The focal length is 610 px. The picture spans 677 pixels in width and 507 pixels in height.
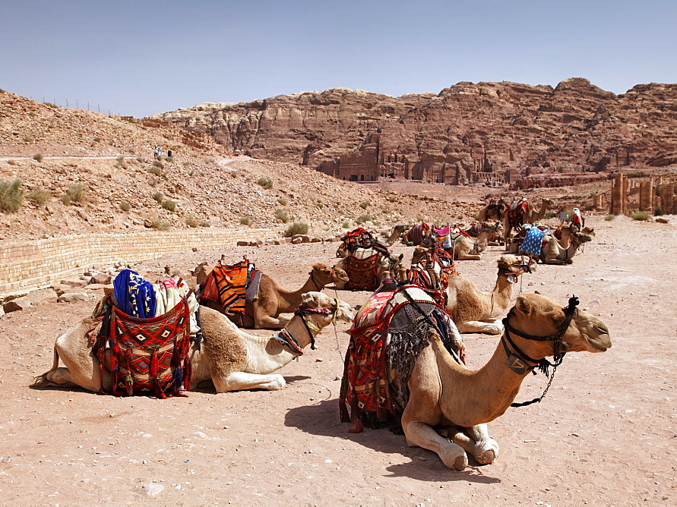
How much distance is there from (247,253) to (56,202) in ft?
34.1

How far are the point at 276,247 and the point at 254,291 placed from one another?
1338 cm

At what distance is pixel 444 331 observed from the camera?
15.7 feet

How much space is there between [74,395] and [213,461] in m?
2.33

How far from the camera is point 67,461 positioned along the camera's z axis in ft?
14.0

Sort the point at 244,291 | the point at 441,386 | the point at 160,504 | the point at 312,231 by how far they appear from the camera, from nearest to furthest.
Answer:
the point at 160,504 < the point at 441,386 < the point at 244,291 < the point at 312,231

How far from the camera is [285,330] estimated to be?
617 centimetres

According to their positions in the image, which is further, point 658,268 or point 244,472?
point 658,268

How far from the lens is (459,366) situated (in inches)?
172

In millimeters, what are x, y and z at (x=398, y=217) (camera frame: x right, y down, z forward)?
(4424, -2659, 44773)

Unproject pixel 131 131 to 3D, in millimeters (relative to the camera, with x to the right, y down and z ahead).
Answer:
(-15867, -9362, 46839)

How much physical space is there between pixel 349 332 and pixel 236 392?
165 cm

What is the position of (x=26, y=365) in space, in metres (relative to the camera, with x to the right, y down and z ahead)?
(-3.74, 1.35, 7.34)

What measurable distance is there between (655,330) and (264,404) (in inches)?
219

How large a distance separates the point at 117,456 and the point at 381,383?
205 centimetres

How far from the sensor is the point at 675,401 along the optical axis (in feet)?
17.8

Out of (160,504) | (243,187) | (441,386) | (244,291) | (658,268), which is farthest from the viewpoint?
(243,187)

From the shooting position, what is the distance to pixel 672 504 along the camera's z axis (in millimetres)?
3552

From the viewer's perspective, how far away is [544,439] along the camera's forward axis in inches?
186

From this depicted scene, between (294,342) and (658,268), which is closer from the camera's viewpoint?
(294,342)

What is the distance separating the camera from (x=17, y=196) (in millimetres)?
22911

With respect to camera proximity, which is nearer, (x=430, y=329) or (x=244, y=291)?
(x=430, y=329)

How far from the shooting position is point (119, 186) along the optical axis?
30.9 m
